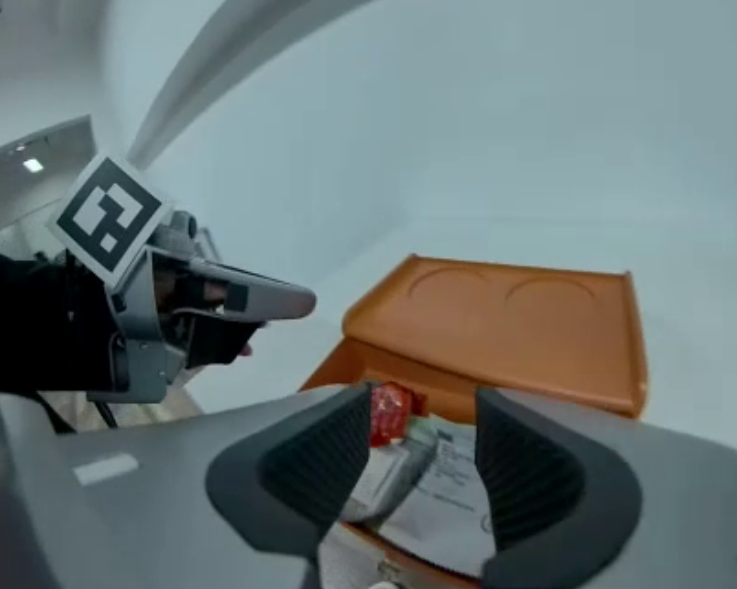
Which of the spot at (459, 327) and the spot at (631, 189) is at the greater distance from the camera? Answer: The spot at (631, 189).
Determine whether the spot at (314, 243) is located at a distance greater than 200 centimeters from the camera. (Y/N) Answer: N.
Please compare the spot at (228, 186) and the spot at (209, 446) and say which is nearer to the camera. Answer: The spot at (209, 446).
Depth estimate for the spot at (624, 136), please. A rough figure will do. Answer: About 31 centimeters.
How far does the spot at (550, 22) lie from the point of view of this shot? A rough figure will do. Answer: About 28 centimeters.
